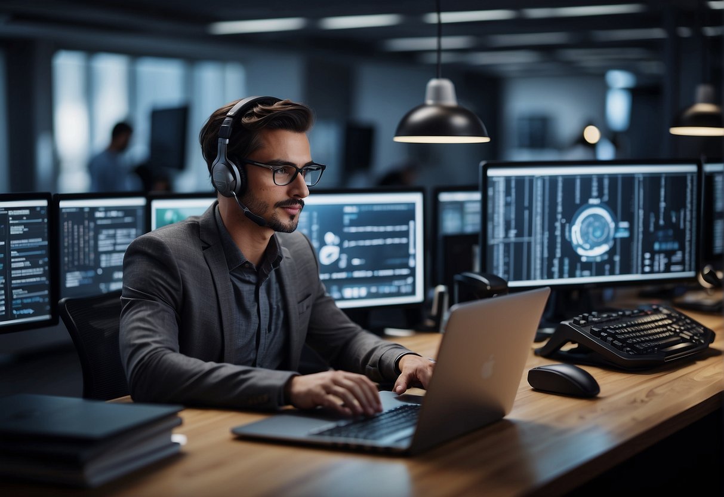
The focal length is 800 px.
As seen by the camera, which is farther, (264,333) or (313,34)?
(313,34)

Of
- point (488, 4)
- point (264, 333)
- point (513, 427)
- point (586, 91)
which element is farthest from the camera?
point (586, 91)

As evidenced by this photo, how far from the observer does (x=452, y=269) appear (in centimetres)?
270

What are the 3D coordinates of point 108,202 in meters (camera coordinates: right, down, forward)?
(-0.77, -0.14, 2.42)

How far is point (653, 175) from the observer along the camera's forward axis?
2586 millimetres

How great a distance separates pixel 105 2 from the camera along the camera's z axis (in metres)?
7.29

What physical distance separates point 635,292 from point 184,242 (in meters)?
2.26

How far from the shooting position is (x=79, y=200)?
7.61ft

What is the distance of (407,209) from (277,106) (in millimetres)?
791

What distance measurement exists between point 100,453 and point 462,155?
12678 millimetres

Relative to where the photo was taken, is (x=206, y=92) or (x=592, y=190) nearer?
(x=592, y=190)

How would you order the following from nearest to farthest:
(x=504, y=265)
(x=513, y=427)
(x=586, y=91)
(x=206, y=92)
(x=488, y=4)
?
(x=513, y=427) < (x=504, y=265) < (x=488, y=4) < (x=206, y=92) < (x=586, y=91)

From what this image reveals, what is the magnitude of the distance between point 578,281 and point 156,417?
160 cm

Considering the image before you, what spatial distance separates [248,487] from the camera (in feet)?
3.70

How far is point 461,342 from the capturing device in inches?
49.3

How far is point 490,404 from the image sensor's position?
4.72ft

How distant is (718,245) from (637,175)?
3.05ft

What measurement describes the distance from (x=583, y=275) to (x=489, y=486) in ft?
4.77

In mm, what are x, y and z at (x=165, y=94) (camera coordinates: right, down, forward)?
(-2500, -1964, 10180)

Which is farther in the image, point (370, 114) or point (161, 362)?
point (370, 114)

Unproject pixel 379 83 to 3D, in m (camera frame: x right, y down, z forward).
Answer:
(0.27, -2.48, 12.05)

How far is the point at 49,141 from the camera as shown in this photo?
852 cm

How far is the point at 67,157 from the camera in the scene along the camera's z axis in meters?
9.00
